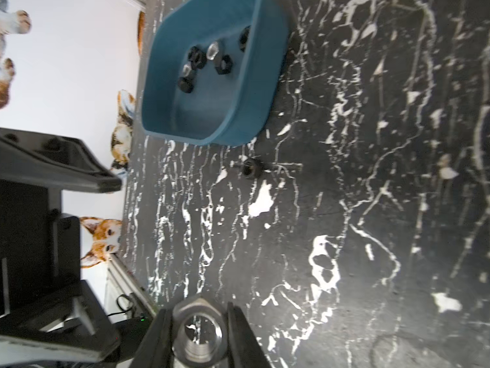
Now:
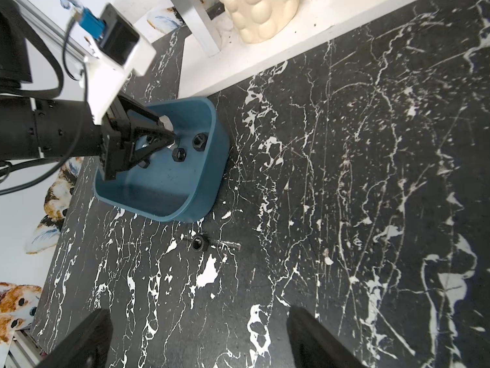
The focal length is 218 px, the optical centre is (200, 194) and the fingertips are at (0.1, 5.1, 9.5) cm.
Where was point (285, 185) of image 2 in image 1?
[376, 67]
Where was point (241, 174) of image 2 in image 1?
[306, 69]
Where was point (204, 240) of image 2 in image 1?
[256, 164]
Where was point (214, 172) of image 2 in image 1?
[264, 74]
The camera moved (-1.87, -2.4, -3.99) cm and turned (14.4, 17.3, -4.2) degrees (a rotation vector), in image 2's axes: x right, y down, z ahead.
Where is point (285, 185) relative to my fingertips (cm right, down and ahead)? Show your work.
In image 1: (376, 67)
Lens distortion: small, but non-square pixels can throw off triangulation
Depth by eye ≈ 25.9 cm
Right of the camera = (x − centre x) × depth / focal length = (285 − 200) × 25.9 / 218 = 10.1 cm
Down from the camera = (y − centre y) × depth / focal length = (185 − 194) × 25.9 / 218 = -1.1 cm
Offset = (right, down, depth) − fingertips = (10.1, -1.1, 25.9) − (0.1, 5.1, 9.5) = (10.0, -6.2, 16.4) cm
Between the fingers? no
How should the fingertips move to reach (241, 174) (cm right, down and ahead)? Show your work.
In image 1: (306, 69)
Lens distortion: small, but non-square pixels can throw off triangulation
Depth by eye ≈ 29.8 cm
Right of the camera ≈ 5.7 cm
Down from the camera ≈ -2.5 cm
Offset = (right, down, depth) − fingertips = (5.7, -2.5, 29.8) − (0.1, 5.1, 9.5) = (5.6, -7.6, 20.3) cm
Between the fingers? no
